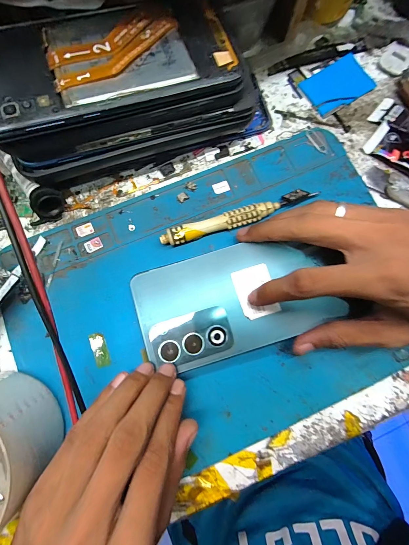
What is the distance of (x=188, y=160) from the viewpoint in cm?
21.7

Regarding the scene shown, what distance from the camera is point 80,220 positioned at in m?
0.204

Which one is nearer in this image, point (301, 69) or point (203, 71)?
point (203, 71)

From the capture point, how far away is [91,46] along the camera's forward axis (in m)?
0.153

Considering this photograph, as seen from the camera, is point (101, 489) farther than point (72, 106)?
No

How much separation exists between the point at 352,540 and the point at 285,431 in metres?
0.177

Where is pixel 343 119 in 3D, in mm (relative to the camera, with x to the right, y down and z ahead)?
(122, -134, 227)

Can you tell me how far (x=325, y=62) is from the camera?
9.30 inches

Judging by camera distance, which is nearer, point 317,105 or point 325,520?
point 317,105

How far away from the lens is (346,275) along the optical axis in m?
0.136

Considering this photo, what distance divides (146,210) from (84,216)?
0.163 feet

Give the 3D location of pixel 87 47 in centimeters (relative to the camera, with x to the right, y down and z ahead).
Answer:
(-6.9, -13.3, 15.3)

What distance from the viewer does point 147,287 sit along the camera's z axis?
0.185 metres

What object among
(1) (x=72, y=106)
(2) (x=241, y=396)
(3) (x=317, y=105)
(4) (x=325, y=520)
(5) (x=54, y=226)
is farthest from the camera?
(4) (x=325, y=520)

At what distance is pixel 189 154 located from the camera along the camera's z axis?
0.712 feet

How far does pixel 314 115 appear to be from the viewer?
227 mm

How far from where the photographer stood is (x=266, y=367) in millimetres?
186

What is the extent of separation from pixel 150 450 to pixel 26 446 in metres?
0.068

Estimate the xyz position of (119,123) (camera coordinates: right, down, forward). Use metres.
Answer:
(-0.052, -0.091, 0.159)

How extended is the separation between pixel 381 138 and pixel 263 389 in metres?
0.226

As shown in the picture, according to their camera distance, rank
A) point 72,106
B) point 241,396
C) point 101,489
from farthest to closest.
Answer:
point 241,396
point 72,106
point 101,489

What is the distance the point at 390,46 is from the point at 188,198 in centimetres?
24.3

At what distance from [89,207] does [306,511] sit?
375mm
